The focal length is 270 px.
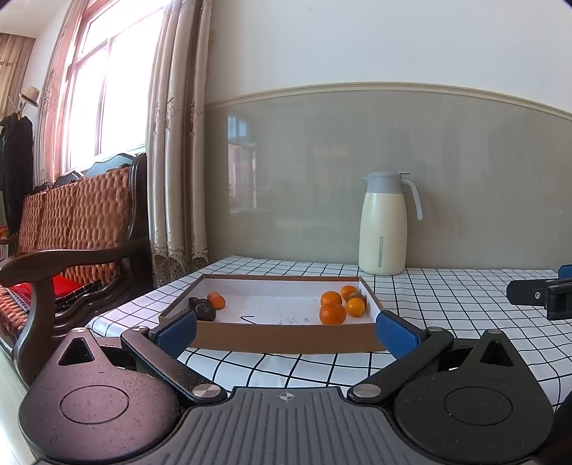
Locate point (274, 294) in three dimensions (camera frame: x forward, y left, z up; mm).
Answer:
(548, 23, -126)

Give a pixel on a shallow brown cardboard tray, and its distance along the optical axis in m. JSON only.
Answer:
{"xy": [287, 339], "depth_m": 0.341}

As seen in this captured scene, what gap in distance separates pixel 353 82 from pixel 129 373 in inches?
35.31

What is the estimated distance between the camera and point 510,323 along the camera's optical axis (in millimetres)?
350

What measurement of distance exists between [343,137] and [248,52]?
0.500 metres

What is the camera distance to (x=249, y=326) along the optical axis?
13.34 inches

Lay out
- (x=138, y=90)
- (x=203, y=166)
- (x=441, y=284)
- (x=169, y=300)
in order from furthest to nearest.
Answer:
1. (x=138, y=90)
2. (x=203, y=166)
3. (x=441, y=284)
4. (x=169, y=300)

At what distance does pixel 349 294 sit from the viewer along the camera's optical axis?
0.492 metres

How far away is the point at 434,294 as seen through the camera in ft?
1.752

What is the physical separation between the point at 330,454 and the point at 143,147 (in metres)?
1.359

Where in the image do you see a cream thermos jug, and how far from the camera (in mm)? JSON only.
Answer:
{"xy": [383, 224], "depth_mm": 664}

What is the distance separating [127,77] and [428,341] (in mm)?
1703

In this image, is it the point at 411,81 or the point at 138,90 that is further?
the point at 138,90

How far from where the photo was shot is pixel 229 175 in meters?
0.915

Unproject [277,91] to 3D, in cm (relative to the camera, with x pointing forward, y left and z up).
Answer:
(83.0, 2.8, 47.4)

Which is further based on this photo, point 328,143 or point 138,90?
point 138,90

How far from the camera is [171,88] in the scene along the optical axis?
782 millimetres

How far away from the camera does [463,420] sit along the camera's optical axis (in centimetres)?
4.0

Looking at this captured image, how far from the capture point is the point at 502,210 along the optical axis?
64.5cm
